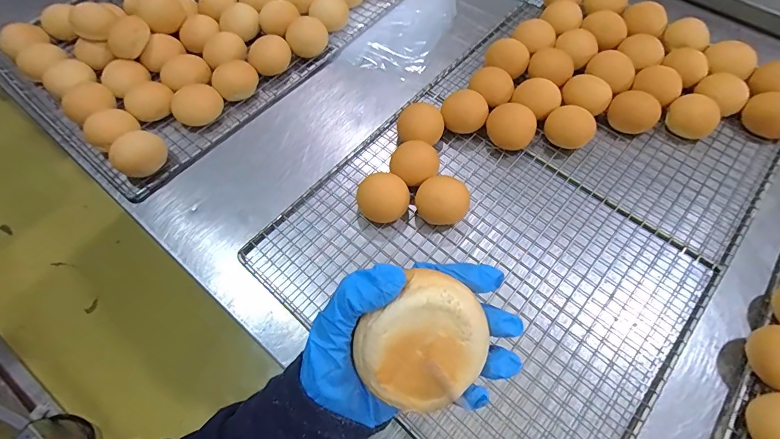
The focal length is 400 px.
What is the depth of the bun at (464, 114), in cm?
65.5
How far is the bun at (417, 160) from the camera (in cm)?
61.6
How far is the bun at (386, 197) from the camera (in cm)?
58.5
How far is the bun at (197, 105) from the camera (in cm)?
67.2
